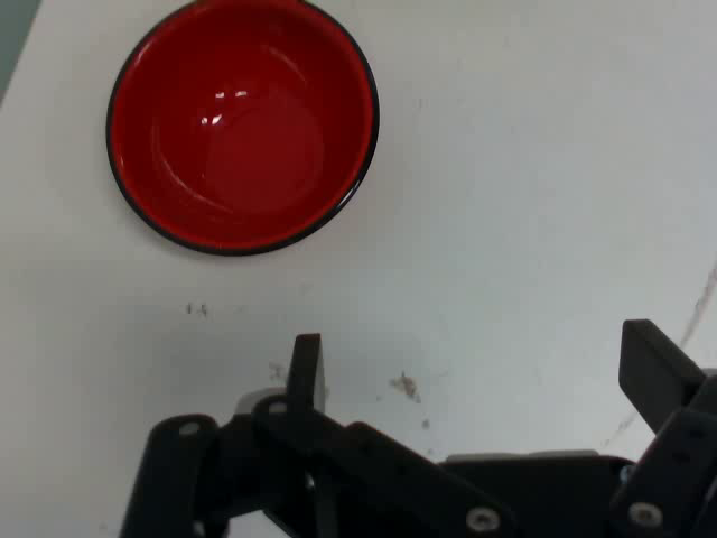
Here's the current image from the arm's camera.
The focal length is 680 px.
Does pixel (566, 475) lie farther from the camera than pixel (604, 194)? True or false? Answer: false
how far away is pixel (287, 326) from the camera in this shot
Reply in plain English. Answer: Pixel (287, 326) sits about 385 mm away.
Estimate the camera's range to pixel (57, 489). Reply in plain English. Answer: Approximately 380 mm.
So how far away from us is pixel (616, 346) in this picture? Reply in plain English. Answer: Close to 363 mm.
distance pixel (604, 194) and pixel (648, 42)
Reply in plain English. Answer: Around 96 mm, point to point.
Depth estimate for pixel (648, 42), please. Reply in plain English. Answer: 396 mm.
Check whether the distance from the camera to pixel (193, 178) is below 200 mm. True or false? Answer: false
